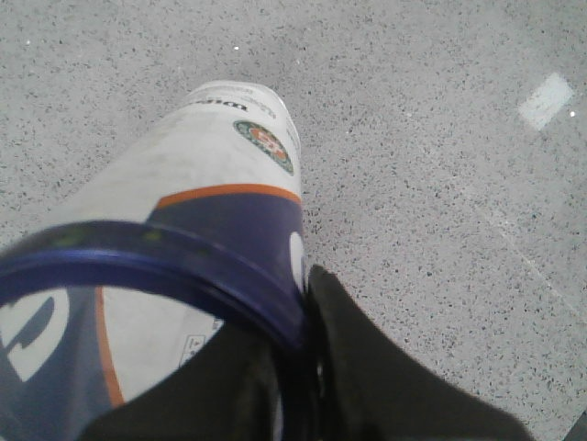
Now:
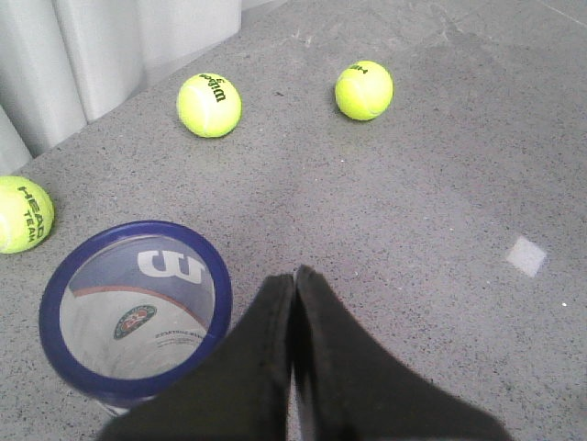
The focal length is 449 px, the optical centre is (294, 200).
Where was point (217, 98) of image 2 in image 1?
out of view
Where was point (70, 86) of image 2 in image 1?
out of view
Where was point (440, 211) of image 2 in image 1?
out of view
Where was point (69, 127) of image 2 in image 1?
out of view
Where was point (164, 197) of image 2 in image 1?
out of view
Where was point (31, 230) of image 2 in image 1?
out of view
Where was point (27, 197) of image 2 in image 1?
out of view
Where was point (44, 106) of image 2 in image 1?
out of view
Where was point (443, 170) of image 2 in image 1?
out of view
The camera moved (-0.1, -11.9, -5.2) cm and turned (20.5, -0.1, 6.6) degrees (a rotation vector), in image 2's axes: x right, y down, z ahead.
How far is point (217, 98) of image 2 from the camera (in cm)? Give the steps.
In image 1: out of view, so can't triangulate
Estimated depth ≈ 45.8 cm
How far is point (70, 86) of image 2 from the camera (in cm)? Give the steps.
In image 1: out of view, so can't triangulate
Estimated depth ≈ 44.0 cm
